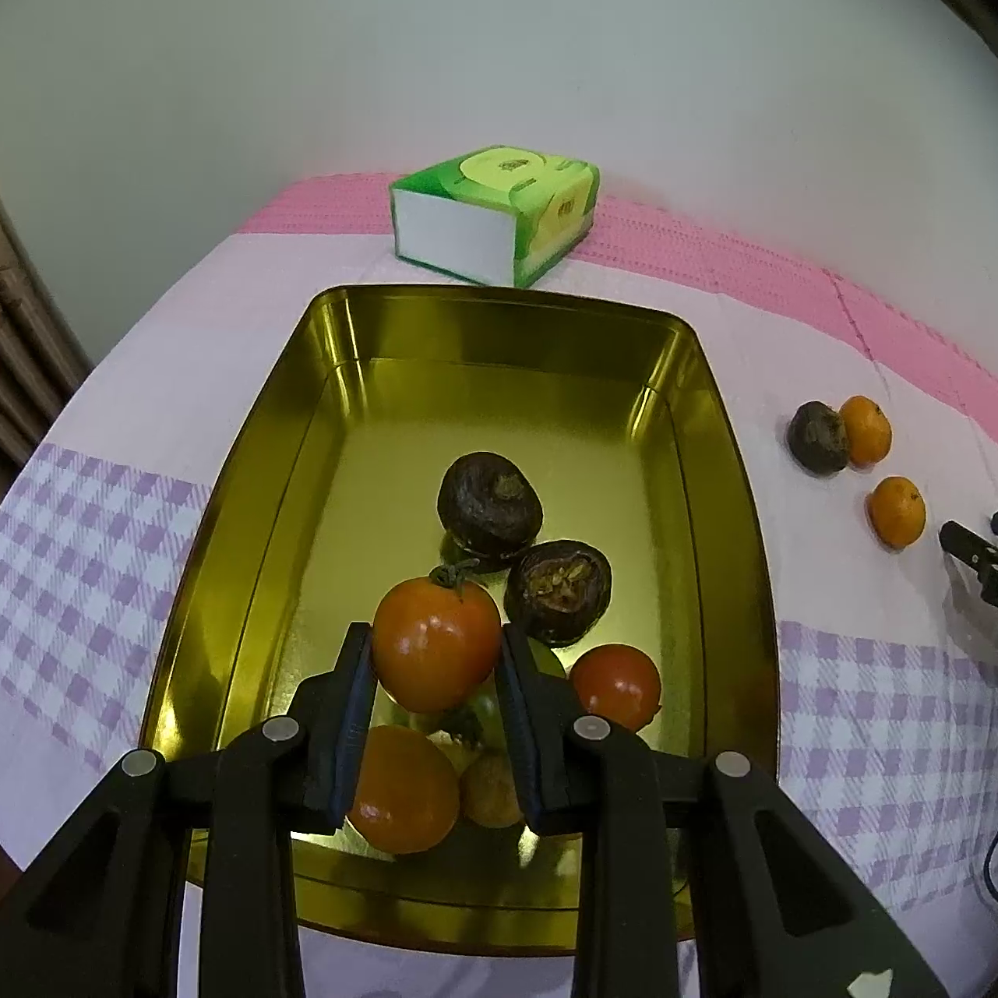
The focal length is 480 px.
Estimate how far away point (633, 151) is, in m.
0.318
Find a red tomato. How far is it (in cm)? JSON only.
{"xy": [616, 687], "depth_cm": 12.8}
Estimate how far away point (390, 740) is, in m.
0.123
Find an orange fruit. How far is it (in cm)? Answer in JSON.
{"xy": [402, 792], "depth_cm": 11.2}
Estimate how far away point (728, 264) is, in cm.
30.7
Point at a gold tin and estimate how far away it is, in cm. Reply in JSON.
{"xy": [503, 329], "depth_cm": 21.1}
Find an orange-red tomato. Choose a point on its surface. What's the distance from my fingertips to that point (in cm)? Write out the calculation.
Where the fingertips would meet: pixel (436, 639), depth ≈ 13.1 cm
Orange-red tomato: pixel (437, 640), depth ≈ 10.4 cm
Ahead = object depth − fingertip depth = 10.4 − 13.1 = -2.7 cm
Right of the fingertips ≈ 0.0 cm
Down from the fingertips ≈ -0.7 cm
Straight-line distance = √(ahead² + right² + down²) = √((-2.7)² + 0.0² + (-0.7)²) = 2.8 cm
